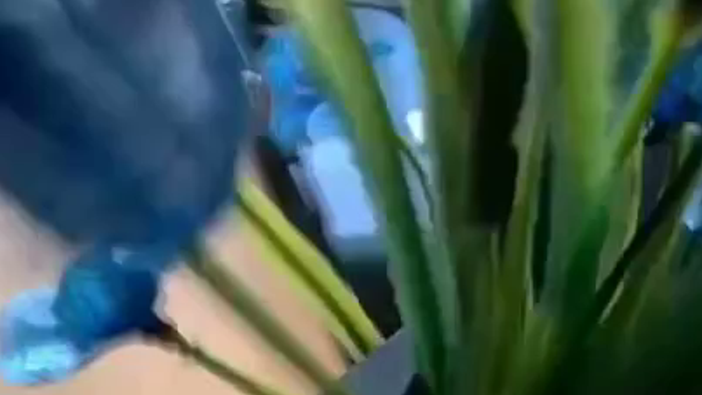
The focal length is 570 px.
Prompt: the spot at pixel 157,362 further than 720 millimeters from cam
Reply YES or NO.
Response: NO.

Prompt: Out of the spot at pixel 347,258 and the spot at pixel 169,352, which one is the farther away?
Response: spot at pixel 347,258

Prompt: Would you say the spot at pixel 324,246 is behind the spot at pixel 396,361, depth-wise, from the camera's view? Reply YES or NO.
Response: YES.

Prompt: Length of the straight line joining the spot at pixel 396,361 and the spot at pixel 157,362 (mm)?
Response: 262

